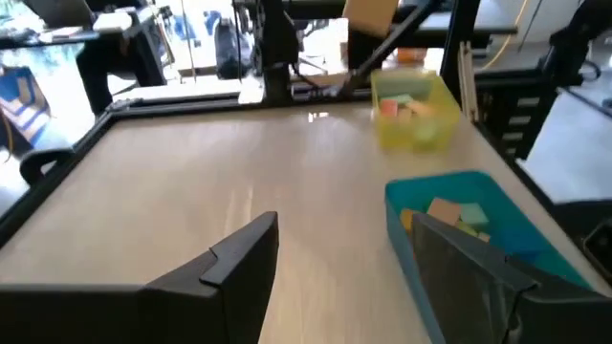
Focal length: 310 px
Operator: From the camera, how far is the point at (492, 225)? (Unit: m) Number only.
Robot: 0.351
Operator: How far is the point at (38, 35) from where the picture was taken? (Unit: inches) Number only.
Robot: 72.3
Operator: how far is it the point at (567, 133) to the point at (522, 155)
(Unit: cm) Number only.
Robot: 164.2
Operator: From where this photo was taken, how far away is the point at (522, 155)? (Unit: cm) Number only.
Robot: 74.9
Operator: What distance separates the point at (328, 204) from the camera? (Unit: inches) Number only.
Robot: 17.3
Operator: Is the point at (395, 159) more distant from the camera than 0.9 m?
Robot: Nope.
